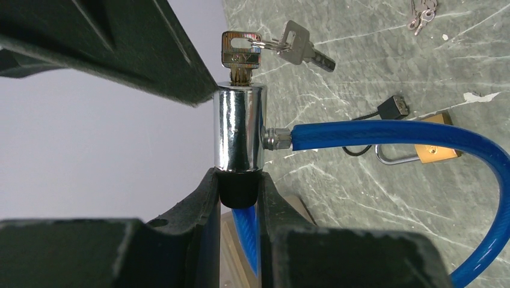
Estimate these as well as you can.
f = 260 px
Would a leftward swipe starting at the chrome cylinder near x=239, y=101, as seen by the camera, head toward the small key near x=427, y=15?
No
If this photo were flipped horizontally, which side of the chrome cylinder near x=239, y=101 would the brass padlock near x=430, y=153 appear on, right or left?
Left
In pixel coordinates where y counts downward from the top row, which of the brass padlock or the small key near x=427, y=15 has the smaller y value?
The small key
At a constant speed, which of the brass padlock or the chrome cylinder near x=239, y=101 would the camera reach later if heading straight for it?
The brass padlock
Rotate this image 180 degrees: would the small key near x=427, y=15 then appear higher than the chrome cylinder near x=239, y=101?
No
If both were the same real size, which would look smaller in the photo: the chrome cylinder near x=239, y=101 or the brass padlock?
The brass padlock
